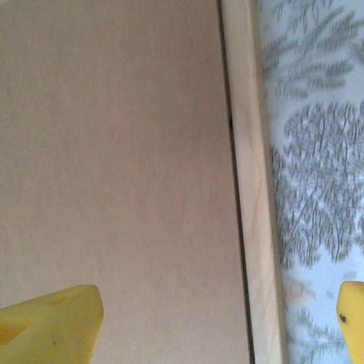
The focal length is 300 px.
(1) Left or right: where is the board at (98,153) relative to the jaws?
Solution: Left
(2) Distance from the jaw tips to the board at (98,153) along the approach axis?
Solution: 0.126 m
